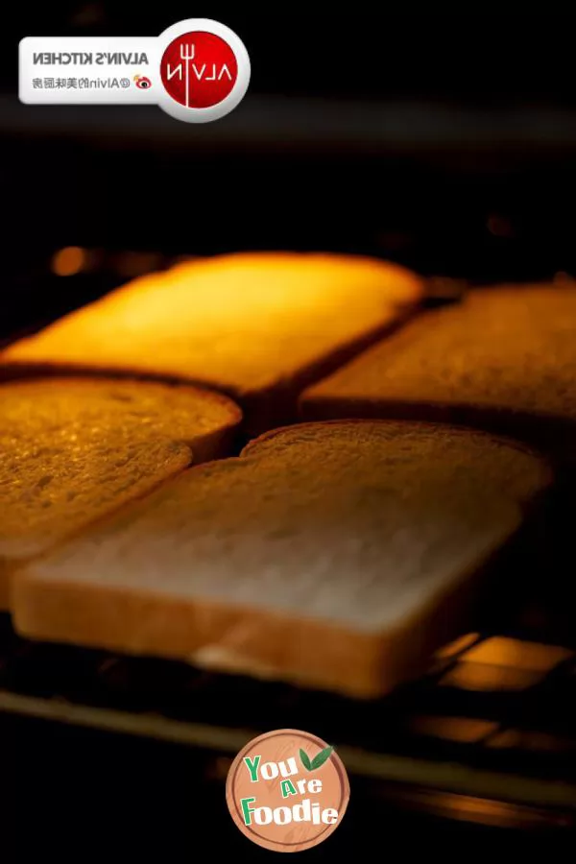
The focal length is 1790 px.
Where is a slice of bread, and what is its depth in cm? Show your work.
Position in the image: (295, 555)
Edges: (18, 616), (548, 482)
Size in the image = √((548 − 18)² + (616 − 482)²) = 547 px
Actual size ≈ 13.5 cm
Depth = focal length × actual size ÷ size in the image = 1790 × 13.5 ÷ 547 = 44.2 cm
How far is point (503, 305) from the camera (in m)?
0.650
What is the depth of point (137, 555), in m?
0.447
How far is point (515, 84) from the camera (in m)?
0.476
